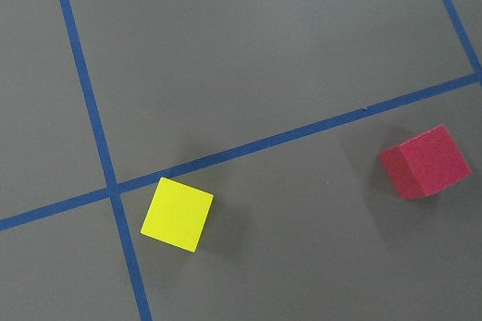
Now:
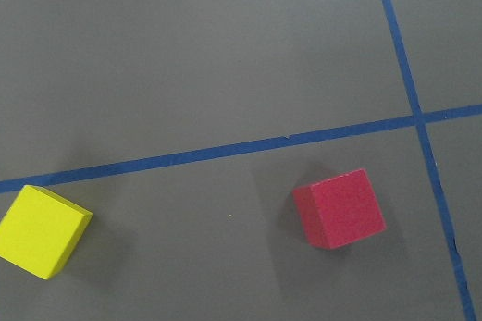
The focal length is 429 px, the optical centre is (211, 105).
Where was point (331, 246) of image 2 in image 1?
[426, 195]
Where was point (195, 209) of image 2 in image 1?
[297, 181]
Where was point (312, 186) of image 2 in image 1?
[400, 146]
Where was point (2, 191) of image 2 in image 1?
[133, 188]
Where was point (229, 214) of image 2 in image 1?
[327, 181]
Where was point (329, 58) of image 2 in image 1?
[391, 33]
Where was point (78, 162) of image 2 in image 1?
[191, 155]
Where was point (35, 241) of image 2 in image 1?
[179, 222]
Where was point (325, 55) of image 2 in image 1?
[387, 31]
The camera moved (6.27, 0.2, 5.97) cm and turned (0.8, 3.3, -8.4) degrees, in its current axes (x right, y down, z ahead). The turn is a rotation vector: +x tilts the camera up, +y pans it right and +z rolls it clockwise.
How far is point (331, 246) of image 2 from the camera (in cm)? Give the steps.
Same point in image 1: (426, 195)
Lens distortion: small
Without the rotation = (426, 195) rotated by (-0.8, -3.3, 8.4) degrees = (381, 227)
Disparity in x = 381 − 331 = 50 px
Pixels from centre = 381 − 211 = 170 px
Depth = (focal length × move right − pixels from centre × move ahead) ÷ disparity = (429 × 6.27 − 170 × 5.97) ÷ 50 = (2689.83 − 1014.9) ÷ 50 = 1674.93 ÷ 50 = 33.5 cm
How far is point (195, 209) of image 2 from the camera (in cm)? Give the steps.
Same point in image 1: (297, 181)
Lens distortion: small
Without the rotation = (297, 181) rotated by (-0.8, -3.3, 8.4) degrees = (260, 196)
Disparity in x = 260 − 195 = 65 px
Pixels from centre = 260 − 211 = 49 px
Depth = (focal length × move right − pixels from centre × move ahead) ÷ disparity = (429 × 6.27 − 49 × 5.97) ÷ 65 = (2689.83 − 292.53) ÷ 65 = 2397.3 ÷ 65 = 36.9 cm
